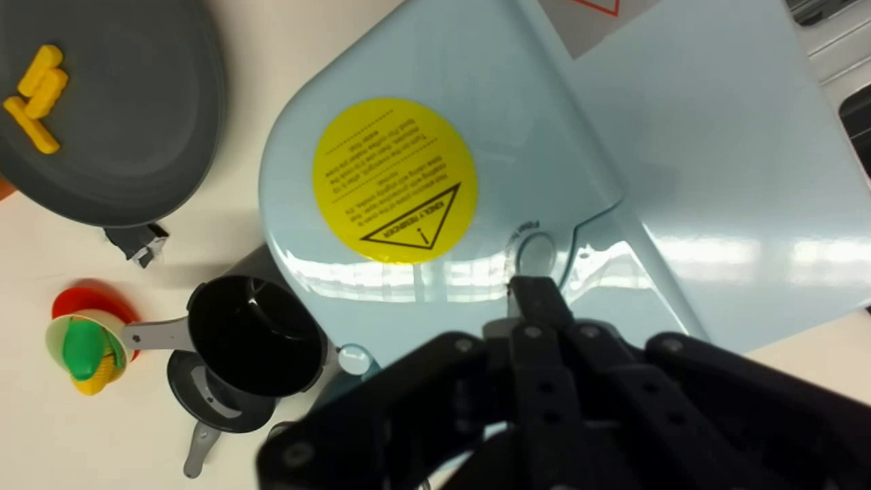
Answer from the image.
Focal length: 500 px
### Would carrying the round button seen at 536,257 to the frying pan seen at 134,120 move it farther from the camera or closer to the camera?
farther

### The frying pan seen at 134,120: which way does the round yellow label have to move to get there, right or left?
left

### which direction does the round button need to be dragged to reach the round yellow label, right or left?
left

